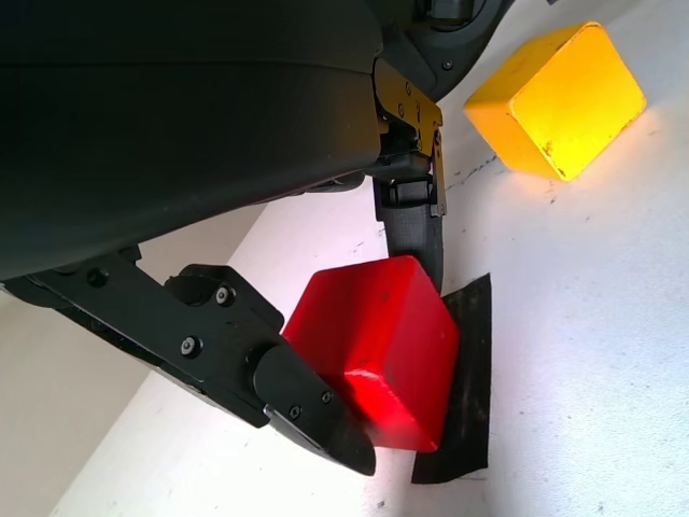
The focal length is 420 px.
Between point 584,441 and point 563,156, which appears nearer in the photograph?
point 584,441

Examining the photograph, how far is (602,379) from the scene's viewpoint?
0.113 m

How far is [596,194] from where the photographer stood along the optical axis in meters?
0.155

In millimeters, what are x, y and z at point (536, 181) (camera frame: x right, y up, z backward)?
(85, 32, -186)

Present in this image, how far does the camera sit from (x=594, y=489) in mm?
99

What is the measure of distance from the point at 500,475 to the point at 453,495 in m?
0.015

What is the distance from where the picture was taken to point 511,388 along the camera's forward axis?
131 mm

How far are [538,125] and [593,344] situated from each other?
8.4 centimetres

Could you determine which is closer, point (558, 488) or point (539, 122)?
point (558, 488)

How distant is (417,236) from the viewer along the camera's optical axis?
145mm

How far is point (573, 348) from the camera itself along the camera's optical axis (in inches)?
4.91

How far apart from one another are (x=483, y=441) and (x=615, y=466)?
0.117 ft

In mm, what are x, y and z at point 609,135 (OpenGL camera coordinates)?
(105, 47, -165)

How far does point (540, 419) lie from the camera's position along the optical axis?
0.118 m

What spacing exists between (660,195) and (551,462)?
0.303 ft

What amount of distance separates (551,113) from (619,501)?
0.127 m

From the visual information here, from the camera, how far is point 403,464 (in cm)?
14.1

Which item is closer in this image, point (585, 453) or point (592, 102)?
point (585, 453)

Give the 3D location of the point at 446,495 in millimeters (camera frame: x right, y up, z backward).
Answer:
(30, -71, -123)

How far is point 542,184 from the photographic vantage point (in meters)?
0.181

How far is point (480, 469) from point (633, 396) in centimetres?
4.5
